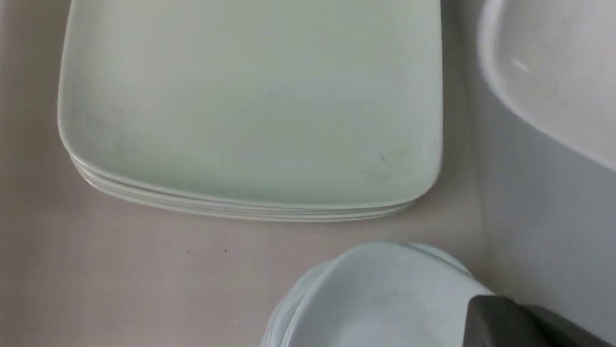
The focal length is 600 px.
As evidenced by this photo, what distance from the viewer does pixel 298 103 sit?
39.4 centimetres

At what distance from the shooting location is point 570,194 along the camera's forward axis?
356 mm

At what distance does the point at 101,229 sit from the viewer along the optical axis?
1.240ft

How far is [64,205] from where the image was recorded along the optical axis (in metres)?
0.378

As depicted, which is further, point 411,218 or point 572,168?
point 411,218

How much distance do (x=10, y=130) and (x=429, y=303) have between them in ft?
0.927

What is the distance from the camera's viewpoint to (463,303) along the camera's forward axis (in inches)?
12.64

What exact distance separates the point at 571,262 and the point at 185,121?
0.242 meters

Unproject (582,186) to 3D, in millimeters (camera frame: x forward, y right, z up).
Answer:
(347, 154, -7)

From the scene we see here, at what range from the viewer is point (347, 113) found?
0.397 meters

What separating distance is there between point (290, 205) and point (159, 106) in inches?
4.03

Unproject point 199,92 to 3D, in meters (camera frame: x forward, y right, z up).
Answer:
(0.382, -0.069, 0.051)

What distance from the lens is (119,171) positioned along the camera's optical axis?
0.339 meters

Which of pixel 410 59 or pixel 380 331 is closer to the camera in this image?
pixel 380 331

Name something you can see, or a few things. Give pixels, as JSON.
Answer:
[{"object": "carried plate", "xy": [604, 57]}]

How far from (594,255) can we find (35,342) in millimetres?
319

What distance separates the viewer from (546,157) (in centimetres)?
37.7
